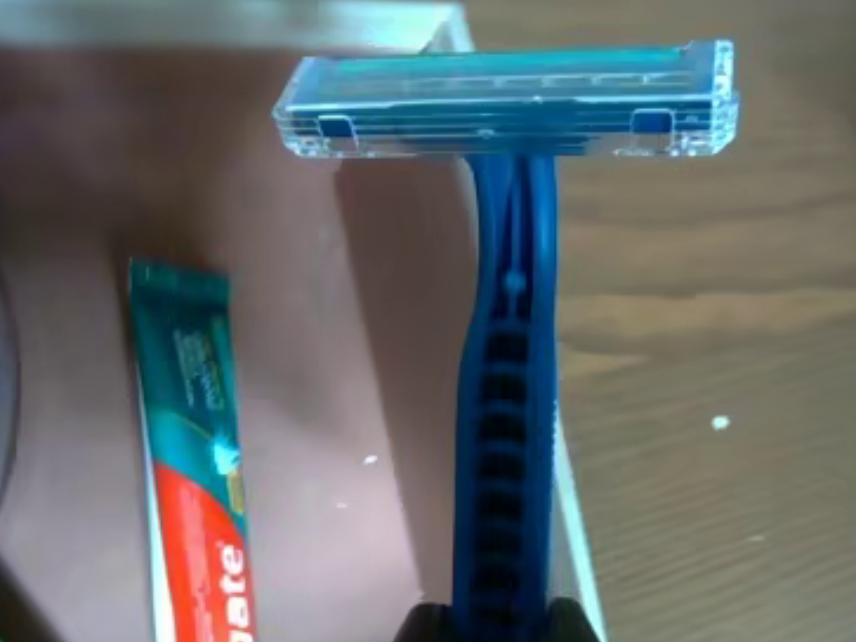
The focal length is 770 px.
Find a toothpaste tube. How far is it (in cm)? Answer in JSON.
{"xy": [178, 298], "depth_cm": 17.8}
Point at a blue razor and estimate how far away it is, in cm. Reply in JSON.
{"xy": [508, 109], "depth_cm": 8.2}
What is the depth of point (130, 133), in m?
0.20
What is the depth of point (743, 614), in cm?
27.1
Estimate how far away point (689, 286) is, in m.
0.28
